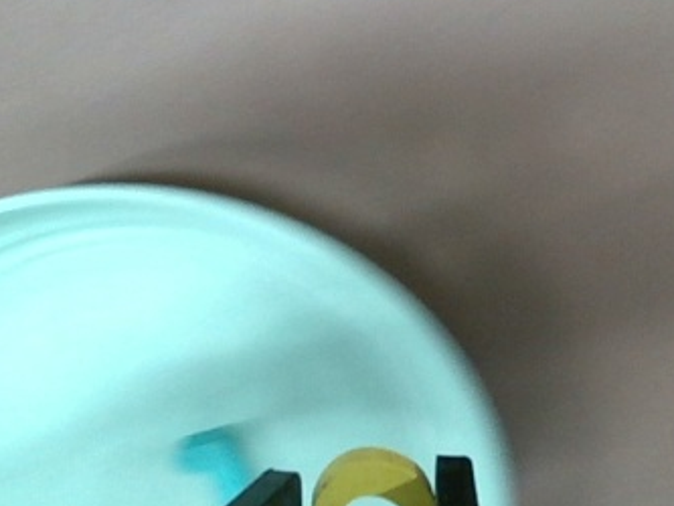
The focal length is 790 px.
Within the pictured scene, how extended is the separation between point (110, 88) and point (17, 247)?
47mm

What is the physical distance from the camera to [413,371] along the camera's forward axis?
213mm

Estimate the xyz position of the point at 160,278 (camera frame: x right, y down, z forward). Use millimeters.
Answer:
(-46, 6, 213)

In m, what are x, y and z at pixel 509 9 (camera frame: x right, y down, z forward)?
(0.044, -0.062, 0.194)

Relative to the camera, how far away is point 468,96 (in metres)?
0.202

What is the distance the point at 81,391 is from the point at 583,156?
15.3 cm

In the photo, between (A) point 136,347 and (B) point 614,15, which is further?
(A) point 136,347

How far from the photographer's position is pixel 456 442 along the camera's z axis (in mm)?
217

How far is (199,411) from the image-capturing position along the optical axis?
229mm

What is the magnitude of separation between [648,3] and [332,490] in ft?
0.466

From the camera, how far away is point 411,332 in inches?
7.97

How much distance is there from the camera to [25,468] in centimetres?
23.5

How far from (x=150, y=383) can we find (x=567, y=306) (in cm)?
11.9

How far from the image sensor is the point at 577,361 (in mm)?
226

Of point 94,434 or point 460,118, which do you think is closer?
point 460,118

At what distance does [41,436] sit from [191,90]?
0.353 feet

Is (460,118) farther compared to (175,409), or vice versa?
(175,409)

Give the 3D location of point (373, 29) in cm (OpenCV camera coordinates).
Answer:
(0.9, -5.7, 19.7)

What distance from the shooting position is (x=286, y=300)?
0.214 m

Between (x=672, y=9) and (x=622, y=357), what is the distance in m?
0.099

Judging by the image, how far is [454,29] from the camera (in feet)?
0.645
